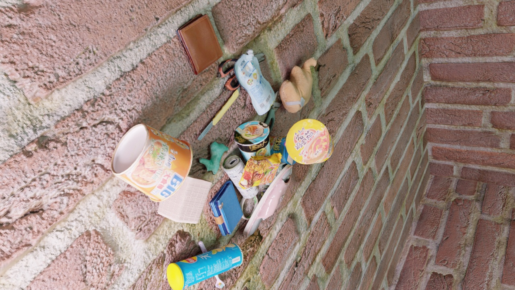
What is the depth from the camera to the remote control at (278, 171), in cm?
130.5
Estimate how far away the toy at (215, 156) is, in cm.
102.3
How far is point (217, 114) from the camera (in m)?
1.019
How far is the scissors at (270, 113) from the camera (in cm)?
120.4
